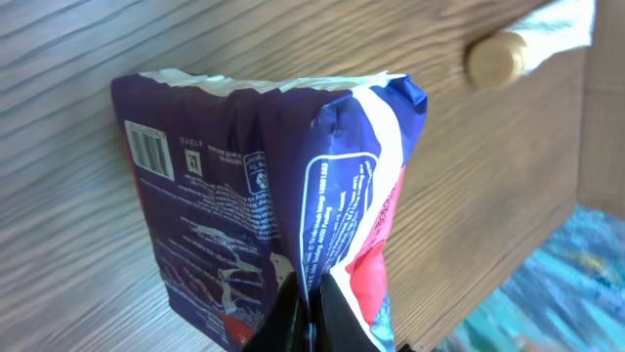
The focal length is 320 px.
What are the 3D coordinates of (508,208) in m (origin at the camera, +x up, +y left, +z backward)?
(-0.048, -0.280, -0.443)

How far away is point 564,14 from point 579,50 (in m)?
0.137

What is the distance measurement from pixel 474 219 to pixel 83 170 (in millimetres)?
415

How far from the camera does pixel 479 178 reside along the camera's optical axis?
38.8 cm

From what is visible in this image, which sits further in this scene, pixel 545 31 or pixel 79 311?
pixel 545 31

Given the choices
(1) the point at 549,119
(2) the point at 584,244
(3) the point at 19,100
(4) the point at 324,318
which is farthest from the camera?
(2) the point at 584,244

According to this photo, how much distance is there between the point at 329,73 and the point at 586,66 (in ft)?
1.350

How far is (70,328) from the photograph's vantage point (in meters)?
0.210

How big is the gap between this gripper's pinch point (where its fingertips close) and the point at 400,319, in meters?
0.348

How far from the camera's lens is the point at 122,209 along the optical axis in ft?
0.673

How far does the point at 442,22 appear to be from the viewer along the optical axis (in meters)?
0.292

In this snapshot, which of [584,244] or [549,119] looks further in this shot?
[584,244]

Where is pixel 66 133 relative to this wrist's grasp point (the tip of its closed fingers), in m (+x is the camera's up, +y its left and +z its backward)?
(0.058, 0.139, -0.085)

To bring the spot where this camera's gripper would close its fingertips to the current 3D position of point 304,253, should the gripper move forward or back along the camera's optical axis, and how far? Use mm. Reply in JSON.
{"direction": "back", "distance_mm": 18}

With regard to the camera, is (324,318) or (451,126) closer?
(324,318)

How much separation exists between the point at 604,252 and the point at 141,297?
756 mm

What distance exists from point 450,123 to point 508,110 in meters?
0.103

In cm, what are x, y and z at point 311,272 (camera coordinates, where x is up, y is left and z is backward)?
(-2.4, 0.0, -7.9)

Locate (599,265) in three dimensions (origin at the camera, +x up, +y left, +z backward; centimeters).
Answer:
(-17.4, -55.3, -60.0)

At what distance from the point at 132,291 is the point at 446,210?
328 millimetres

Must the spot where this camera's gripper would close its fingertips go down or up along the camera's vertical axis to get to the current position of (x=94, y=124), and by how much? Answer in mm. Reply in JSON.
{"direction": "up", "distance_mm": 64}

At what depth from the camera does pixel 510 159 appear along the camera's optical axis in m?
0.411

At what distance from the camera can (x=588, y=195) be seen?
515 millimetres

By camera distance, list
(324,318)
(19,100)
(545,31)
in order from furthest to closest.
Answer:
1. (545,31)
2. (19,100)
3. (324,318)

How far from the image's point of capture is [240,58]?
8.49 inches

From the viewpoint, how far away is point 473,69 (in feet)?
1.054

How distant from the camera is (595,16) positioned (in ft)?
1.305
